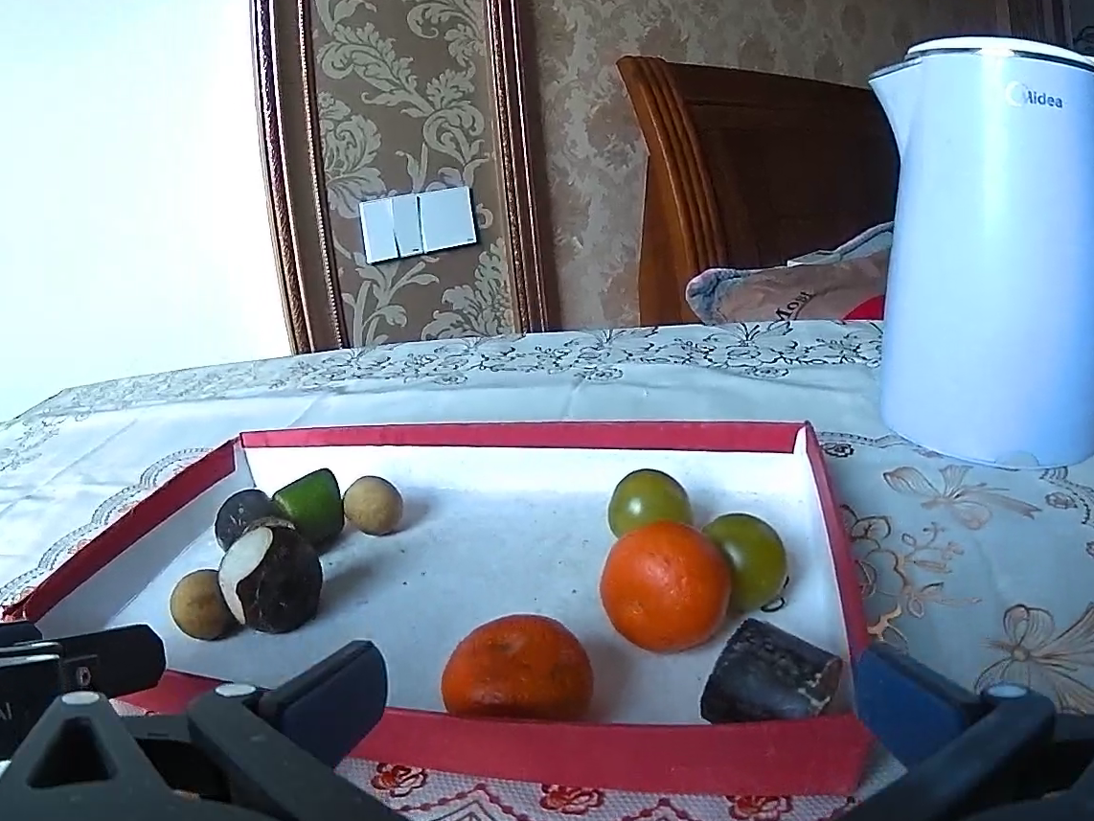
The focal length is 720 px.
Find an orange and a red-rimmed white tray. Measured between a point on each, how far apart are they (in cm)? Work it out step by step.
Orange: at (666, 582), depth ≈ 21.8 cm
Red-rimmed white tray: at (506, 530), depth ≈ 31.9 cm
Difference across the image ≈ 6.6 cm
Depth difference = 31.9 − 21.8 = 10.1 cm
Total distance = √(difference across the image² + depth difference²) = √(6.6² + 10.1²) = 12.1 cm
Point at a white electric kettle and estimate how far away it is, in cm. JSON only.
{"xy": [1012, 323], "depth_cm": 33.0}
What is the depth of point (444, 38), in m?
0.90
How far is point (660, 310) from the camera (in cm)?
126.8
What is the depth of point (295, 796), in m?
0.06
